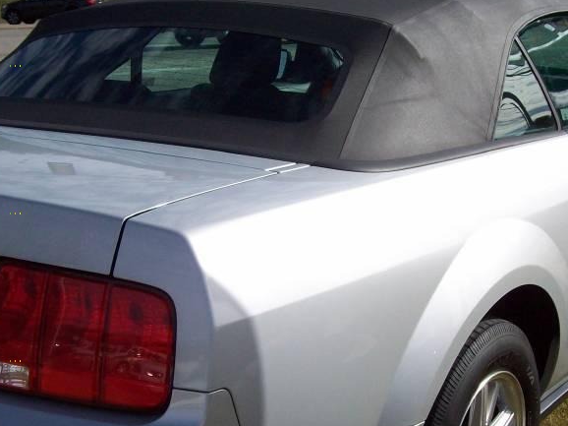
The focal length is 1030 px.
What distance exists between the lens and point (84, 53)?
3224mm

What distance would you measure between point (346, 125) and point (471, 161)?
370 millimetres

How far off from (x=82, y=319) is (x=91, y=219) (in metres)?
0.19

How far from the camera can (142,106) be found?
2894 mm

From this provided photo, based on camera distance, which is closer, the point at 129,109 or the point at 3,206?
the point at 3,206

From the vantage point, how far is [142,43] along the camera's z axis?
318 cm

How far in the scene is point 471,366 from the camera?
2441mm

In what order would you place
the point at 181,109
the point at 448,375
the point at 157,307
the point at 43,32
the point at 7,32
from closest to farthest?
the point at 157,307, the point at 448,375, the point at 181,109, the point at 43,32, the point at 7,32

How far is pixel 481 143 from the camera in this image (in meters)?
2.83

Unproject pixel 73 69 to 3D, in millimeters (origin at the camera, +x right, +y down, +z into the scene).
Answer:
(-640, -435, 3164)

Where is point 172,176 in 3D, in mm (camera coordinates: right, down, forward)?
(-246, -80, 2284)

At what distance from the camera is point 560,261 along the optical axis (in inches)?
113

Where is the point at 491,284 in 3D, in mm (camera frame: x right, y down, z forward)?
(509, 175, 2498)

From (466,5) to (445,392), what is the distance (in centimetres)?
129

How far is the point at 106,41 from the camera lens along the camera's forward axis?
10.6 ft

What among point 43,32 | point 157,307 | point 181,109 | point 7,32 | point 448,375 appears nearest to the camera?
point 157,307

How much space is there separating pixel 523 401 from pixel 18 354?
145 cm

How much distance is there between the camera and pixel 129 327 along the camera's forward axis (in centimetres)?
188

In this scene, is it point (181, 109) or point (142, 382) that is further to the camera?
point (181, 109)

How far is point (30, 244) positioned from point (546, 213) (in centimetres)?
148

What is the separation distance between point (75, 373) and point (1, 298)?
212 millimetres

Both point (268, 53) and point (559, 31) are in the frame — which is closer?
point (268, 53)

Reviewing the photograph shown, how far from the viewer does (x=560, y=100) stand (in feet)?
10.9
